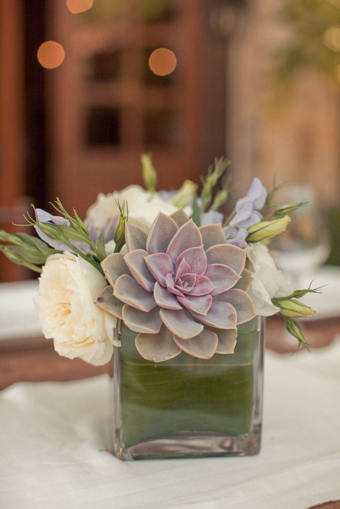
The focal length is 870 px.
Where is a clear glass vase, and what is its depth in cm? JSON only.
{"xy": [188, 400], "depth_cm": 71.0}
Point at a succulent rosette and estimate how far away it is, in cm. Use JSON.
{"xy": [179, 289], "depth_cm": 66.7}
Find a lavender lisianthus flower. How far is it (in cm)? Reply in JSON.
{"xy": [249, 206], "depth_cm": 72.7}
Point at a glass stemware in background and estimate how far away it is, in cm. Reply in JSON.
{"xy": [302, 238], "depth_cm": 109.7}
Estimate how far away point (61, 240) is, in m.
0.686
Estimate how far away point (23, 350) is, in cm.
105.2
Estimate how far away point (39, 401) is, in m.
0.863
